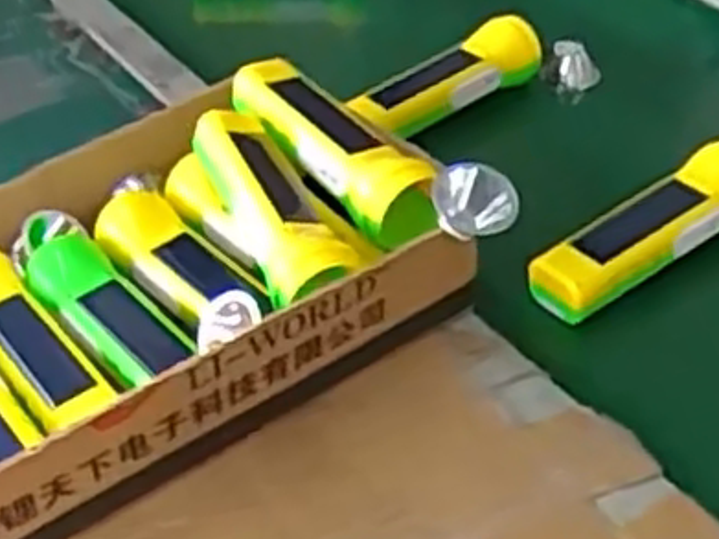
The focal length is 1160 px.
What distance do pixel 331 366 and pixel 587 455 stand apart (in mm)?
139

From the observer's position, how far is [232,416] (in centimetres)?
59.3

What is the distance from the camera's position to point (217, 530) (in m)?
0.579

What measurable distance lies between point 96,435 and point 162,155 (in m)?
0.238

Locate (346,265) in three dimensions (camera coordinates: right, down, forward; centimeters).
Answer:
(-0.7, -0.2, 59.9)

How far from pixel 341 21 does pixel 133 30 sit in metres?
0.213

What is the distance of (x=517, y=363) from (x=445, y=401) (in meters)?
0.051

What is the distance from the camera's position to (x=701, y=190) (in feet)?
2.432

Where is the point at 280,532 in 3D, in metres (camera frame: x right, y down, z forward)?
(-0.040, 0.130, 0.573)

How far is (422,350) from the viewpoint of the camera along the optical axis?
0.665 m

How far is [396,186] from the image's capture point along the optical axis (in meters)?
0.644

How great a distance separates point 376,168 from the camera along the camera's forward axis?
25.66 inches

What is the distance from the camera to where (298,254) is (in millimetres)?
619

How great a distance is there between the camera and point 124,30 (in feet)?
3.266

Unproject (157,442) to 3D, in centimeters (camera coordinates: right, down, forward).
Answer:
(-10.1, 8.6, 56.8)

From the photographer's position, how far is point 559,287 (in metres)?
0.675
